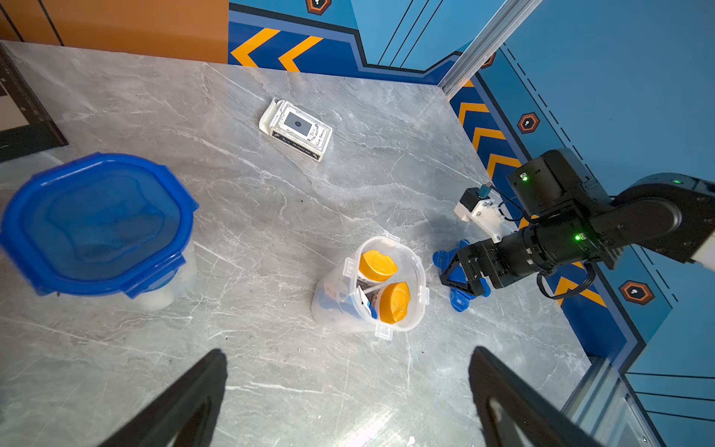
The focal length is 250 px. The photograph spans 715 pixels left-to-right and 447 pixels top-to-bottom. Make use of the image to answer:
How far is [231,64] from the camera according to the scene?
44.2 cm

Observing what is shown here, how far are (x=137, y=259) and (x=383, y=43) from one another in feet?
1.886

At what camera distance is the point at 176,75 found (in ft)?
1.214

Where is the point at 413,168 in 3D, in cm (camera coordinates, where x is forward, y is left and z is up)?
(51.5, -13.2, 9.9)

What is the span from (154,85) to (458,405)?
603 millimetres

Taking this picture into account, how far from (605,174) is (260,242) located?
2.174ft

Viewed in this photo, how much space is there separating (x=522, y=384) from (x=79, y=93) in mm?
485

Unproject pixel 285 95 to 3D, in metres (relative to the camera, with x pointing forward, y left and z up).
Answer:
(0.445, 0.114, 0.206)

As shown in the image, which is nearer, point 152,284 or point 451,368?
point 152,284

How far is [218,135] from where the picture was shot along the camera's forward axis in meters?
0.361

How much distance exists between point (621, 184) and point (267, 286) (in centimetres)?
66.8

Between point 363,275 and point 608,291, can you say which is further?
point 608,291

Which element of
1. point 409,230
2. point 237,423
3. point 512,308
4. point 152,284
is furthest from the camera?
point 512,308

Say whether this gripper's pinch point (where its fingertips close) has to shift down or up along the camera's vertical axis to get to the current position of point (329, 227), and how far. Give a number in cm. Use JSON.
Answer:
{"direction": "up", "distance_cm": 3.9}

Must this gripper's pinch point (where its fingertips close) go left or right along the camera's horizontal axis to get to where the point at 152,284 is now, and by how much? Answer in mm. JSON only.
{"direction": "left", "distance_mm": 122}

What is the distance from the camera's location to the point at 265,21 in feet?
1.328

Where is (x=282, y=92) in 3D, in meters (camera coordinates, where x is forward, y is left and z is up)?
(0.445, 0.118, 0.211)

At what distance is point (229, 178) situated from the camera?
343mm

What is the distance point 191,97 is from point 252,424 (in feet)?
1.318

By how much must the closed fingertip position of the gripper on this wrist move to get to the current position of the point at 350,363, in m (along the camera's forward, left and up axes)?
(0.221, -0.001, -0.120)

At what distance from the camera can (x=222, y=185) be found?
13.21 inches

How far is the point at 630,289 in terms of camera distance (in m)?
0.500

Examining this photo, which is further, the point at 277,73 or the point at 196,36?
the point at 277,73

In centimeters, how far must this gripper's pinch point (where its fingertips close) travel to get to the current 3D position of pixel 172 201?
15.3

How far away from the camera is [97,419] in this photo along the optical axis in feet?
0.698

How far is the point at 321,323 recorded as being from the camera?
0.311 metres

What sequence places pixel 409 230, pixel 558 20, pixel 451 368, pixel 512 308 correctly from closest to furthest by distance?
pixel 451 368 < pixel 409 230 < pixel 512 308 < pixel 558 20
